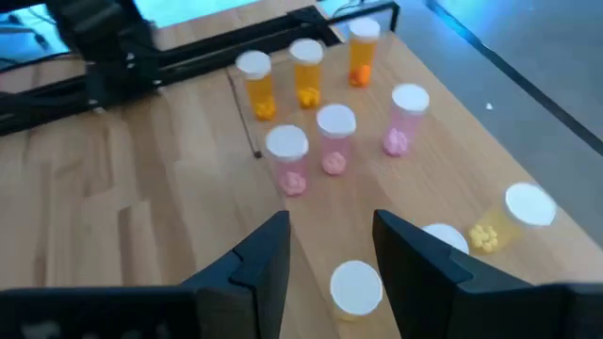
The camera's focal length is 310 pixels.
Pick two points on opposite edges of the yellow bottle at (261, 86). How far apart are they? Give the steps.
Real size ≈ 6.5 cm
Edges: (249, 51), (273, 118)
Size in the image = sqrt((273 - 249)^2 + (118 - 51)^2) = 71 px
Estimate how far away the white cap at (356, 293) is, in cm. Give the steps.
Real size ≈ 2.6 cm
Edges: (356, 261), (356, 314)
Size in the image = 314 - 261 = 53 px
Depth = focal length * real size / size in the image = 310 * 2.6 / 53 = 15.2 cm
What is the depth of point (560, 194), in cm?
132.4
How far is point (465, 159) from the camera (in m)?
0.262
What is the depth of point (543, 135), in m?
1.493
